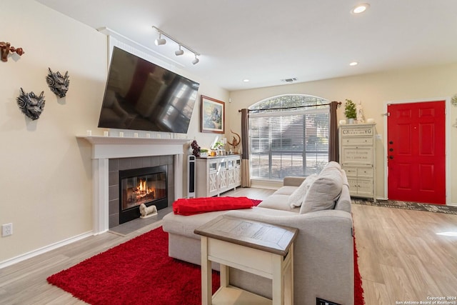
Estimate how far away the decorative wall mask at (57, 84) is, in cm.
246.9
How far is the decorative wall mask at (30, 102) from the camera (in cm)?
224.4
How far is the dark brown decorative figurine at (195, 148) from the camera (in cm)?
461.7
